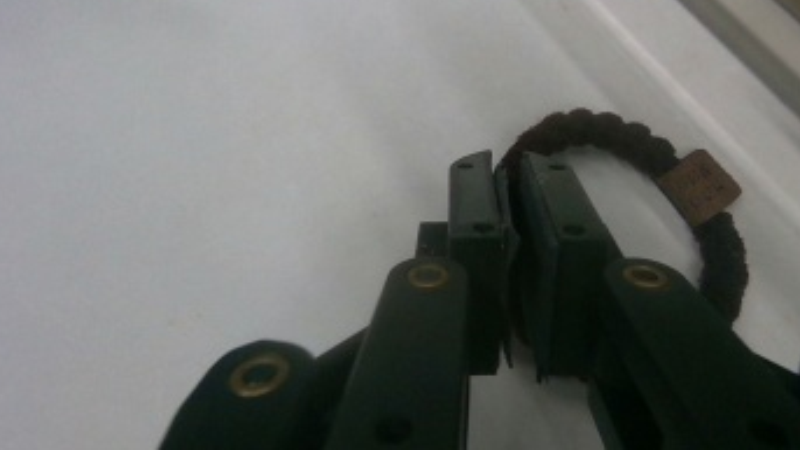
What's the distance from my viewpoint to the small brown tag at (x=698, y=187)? 9.6 cm
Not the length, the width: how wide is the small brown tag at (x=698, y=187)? 1.1 cm
